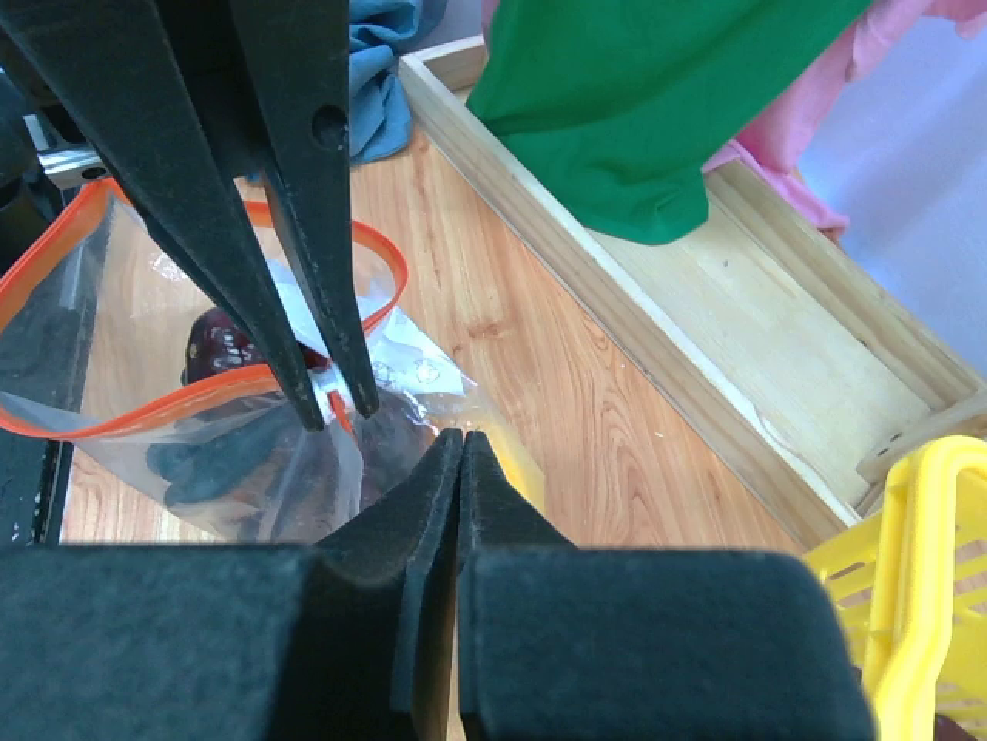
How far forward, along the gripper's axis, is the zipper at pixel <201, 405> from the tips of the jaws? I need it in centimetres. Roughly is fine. 3 cm.
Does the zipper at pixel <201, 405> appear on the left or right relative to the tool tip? Left.
